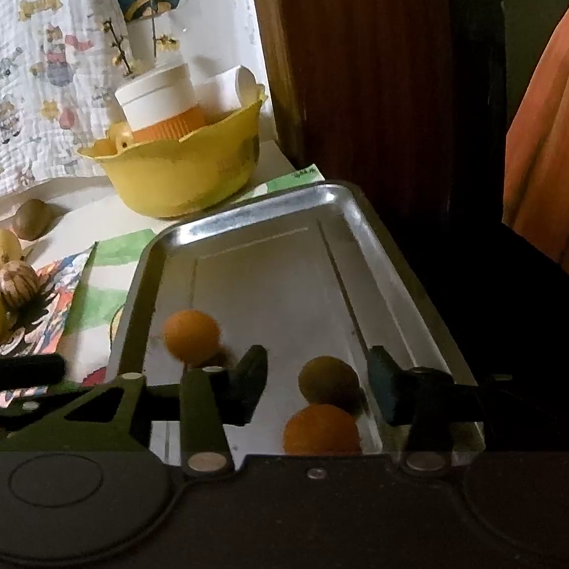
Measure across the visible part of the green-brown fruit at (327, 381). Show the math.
Real size ≈ 3.3 cm
Endpoints: (299, 374), (363, 391)
Size in the image = √((363 - 299)² + (391 - 374)²) = 66 px
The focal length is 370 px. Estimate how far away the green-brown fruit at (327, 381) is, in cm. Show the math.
Distance from the camera = focal length · real size / size in the image = 370 · 3.3 / 66 = 18.5 cm
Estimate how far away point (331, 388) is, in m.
0.167
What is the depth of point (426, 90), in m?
0.410
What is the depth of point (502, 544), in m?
0.034
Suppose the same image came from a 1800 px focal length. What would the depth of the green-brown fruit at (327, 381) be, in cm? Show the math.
Distance from the camera = focal length · real size / size in the image = 1800 · 3.3 / 66 = 90.0 cm
